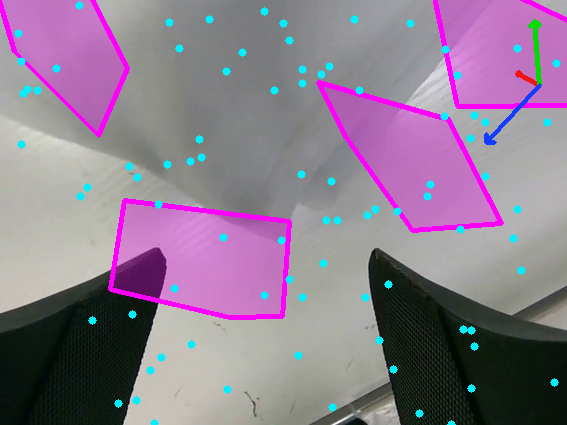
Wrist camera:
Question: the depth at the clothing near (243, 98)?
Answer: ~172 mm

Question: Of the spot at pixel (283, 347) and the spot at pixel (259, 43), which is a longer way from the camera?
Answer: the spot at pixel (283, 347)

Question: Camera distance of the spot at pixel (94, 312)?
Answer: ~91 mm

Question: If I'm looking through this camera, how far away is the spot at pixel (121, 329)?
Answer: ~107 mm

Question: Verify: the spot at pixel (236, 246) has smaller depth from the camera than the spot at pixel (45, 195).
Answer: no

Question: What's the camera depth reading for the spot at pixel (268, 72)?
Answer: ~167 mm

